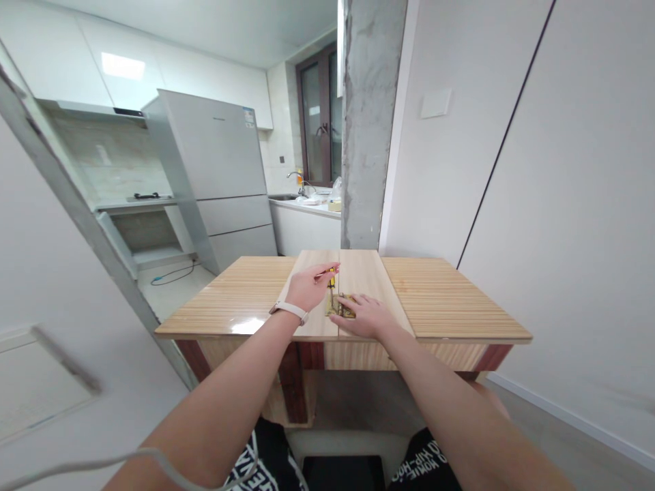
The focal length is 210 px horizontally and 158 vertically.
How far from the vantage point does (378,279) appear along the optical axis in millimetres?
693

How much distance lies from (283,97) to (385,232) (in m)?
2.154

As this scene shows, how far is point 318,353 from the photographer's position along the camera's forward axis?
539 mm

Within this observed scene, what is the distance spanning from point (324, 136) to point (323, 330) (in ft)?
7.050

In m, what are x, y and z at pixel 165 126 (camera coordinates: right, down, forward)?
(-0.910, -0.892, 1.235)

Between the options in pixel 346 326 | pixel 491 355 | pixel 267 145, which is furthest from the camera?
pixel 267 145

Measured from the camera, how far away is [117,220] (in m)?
2.793

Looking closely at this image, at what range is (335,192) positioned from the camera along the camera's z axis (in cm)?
163.8

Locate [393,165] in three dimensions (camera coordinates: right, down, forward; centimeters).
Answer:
(28.1, -45.0, 87.9)

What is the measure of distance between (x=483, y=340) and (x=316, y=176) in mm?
2293

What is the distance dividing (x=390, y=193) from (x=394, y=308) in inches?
26.49

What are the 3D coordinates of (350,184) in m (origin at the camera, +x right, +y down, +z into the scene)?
(0.116, -0.399, 1.032)

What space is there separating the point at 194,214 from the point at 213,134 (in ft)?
2.395

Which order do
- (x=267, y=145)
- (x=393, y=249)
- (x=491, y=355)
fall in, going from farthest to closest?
1. (x=267, y=145)
2. (x=393, y=249)
3. (x=491, y=355)

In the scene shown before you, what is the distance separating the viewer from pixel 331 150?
195.4cm

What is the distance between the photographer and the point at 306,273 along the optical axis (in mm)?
412

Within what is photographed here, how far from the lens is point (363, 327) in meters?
0.446

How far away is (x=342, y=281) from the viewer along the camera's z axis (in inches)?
27.18

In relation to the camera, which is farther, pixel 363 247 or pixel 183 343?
pixel 363 247

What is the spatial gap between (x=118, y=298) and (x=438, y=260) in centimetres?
104.1

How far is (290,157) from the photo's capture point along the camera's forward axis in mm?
2308

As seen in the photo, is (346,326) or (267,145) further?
(267,145)
